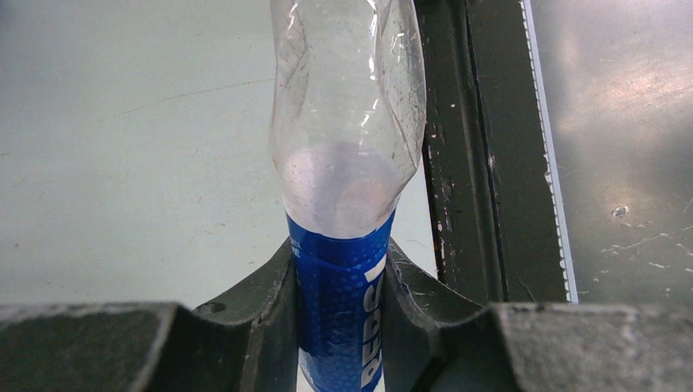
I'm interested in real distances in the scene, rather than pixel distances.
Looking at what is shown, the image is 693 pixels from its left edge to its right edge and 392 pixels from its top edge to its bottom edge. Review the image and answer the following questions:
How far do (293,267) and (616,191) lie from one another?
1.258 feet

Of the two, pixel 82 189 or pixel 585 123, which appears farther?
pixel 82 189

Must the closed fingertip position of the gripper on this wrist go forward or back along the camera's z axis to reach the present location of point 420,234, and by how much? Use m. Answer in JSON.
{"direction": "forward", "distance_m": 0.215}

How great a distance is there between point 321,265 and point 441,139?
1.001 feet

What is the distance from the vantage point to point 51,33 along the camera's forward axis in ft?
1.32

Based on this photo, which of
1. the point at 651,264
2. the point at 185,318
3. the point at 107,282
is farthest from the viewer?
the point at 107,282

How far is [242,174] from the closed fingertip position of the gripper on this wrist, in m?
0.26

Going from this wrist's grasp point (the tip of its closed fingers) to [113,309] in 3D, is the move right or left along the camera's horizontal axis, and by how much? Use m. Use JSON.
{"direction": "left", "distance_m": 0.020}

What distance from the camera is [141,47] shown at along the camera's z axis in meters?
0.40

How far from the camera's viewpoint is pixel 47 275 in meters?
0.38

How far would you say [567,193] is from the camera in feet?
1.17

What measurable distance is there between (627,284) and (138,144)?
0.53 metres

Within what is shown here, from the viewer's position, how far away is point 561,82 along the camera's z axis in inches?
14.42

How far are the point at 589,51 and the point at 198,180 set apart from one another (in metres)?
0.44

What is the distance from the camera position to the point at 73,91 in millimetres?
397

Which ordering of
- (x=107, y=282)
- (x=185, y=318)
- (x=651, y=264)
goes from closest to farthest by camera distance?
(x=185, y=318) < (x=651, y=264) < (x=107, y=282)

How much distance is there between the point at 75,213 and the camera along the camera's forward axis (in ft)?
1.26

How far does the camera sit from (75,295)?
37.7 cm

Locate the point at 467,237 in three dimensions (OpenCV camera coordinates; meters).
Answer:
(0.122, 0.041, 0.359)

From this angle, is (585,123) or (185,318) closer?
(185,318)

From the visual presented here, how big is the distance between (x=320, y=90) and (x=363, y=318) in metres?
0.07

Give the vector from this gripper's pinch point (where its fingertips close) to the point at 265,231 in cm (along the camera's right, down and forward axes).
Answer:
(-8.6, 1.9, 22.3)

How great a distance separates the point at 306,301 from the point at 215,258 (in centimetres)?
30.0

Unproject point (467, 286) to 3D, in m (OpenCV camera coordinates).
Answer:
(0.120, 0.091, 0.356)

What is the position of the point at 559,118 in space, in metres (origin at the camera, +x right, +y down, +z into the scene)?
(0.219, -0.081, 0.363)

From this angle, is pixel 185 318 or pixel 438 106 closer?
pixel 185 318

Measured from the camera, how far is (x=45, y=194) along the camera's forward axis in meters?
0.39
